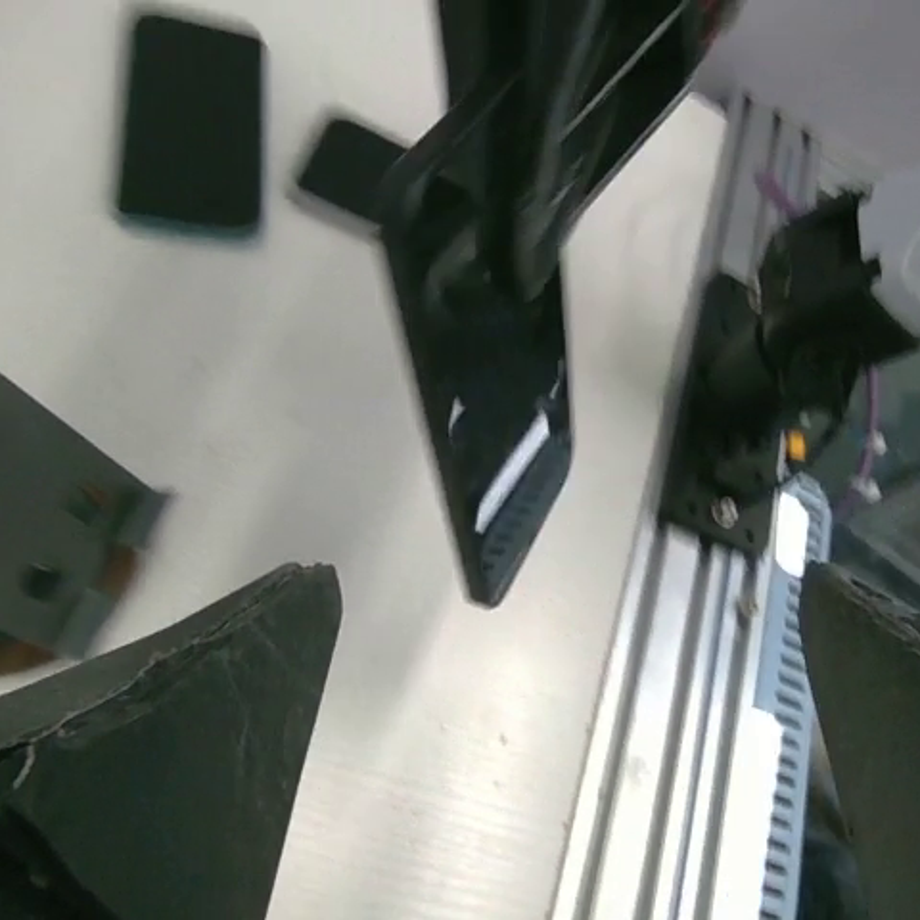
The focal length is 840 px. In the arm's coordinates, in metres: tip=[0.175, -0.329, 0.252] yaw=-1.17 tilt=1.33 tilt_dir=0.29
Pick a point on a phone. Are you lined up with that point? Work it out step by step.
Phone: at (190, 158)
Going straight down, the gripper lands at: (338, 728)
Error right in the image ≈ -0.105 m
Error up in the image ≈ 0.266 m
Image right, in the arm's axes = (cos(yaw), sin(yaw)) = (cos(-1.17), sin(-1.17)) = (0.390, -0.921)
Image up, in the arm's axes = (-sin(yaw), cos(yaw)) = (0.921, 0.390)
Move = error right · image right + error up · image up = -0.105 · (0.390, -0.921) + 0.266 · (0.921, 0.390) = (0.204, 0.200) m
New position = tip + move = (0.175, -0.329) + (0.204, 0.200) = (0.379, -0.129) m
Distance to move = √(0.204² + 0.200²) = 0.286 m
Lined up (within 0.02 m)? 0.286 ≥ 0.02, so no
